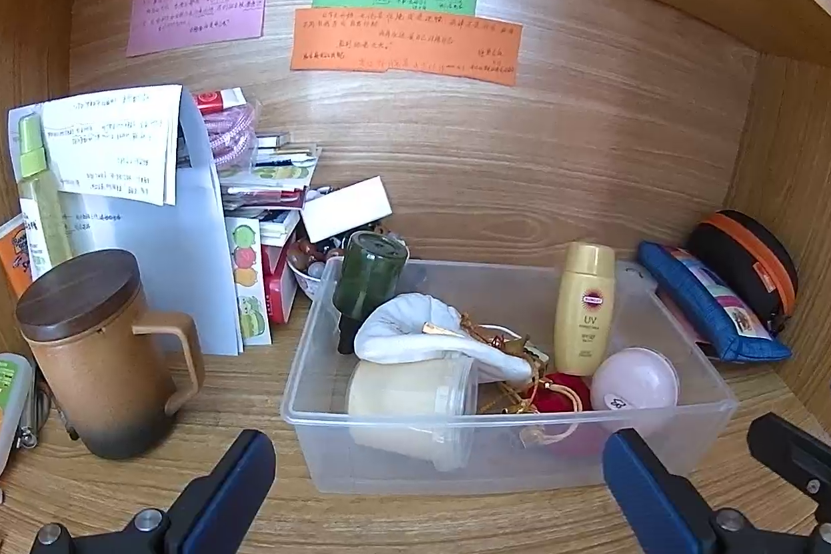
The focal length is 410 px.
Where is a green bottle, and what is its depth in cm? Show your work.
Position in the image: (375, 259)
Opposite edges: (336, 285), (384, 302)
Apparent size = sqrt((384 - 336)**2 + (302 - 285)**2) = 51 px
True size ~ 3.5 cm
Depth = focal length * true size / apparent size = 410 * 3.5 / 51 = 28.1 cm
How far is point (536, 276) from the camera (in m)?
0.320
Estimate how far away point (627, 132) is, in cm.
38.1
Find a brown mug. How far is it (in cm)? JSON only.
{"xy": [97, 313], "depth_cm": 15.6}
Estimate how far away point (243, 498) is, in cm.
8.5
